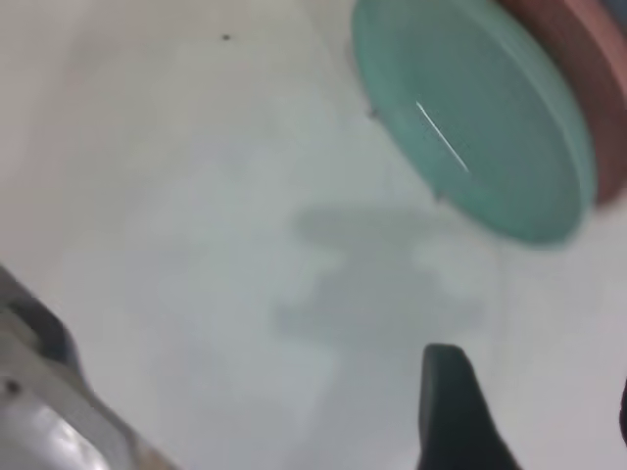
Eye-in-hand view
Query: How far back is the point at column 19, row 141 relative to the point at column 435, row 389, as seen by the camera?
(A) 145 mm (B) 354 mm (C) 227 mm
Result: B
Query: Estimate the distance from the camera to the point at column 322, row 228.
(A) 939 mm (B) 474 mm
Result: B
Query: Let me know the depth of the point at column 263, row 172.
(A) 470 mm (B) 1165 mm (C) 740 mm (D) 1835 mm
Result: A
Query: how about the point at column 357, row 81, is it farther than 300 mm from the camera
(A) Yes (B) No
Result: A
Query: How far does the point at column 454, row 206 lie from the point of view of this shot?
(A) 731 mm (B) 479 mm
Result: B
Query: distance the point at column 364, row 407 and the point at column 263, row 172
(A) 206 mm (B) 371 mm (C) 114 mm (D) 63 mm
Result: A
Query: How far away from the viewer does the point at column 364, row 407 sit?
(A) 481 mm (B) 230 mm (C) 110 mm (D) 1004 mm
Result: A
